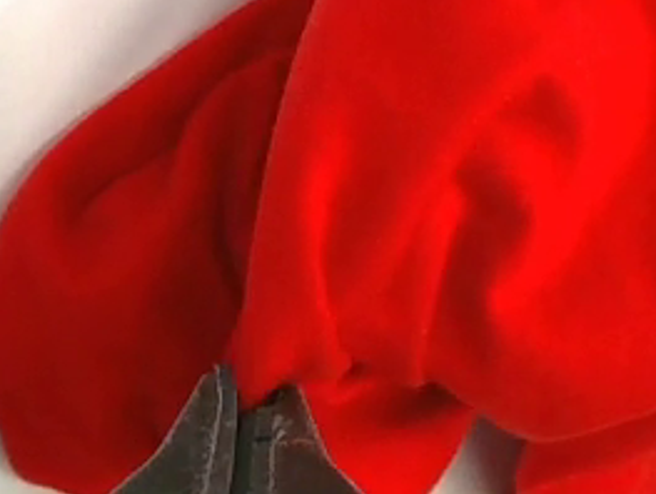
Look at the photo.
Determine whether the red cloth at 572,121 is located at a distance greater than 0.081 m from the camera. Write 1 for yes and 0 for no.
1

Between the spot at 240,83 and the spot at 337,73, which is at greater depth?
spot at 240,83

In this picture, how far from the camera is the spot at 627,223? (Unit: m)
0.167

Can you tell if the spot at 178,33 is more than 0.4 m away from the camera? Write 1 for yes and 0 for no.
0

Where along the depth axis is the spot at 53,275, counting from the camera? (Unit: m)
0.158

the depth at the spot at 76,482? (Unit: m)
0.165

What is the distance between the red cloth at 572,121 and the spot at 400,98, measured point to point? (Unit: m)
0.030

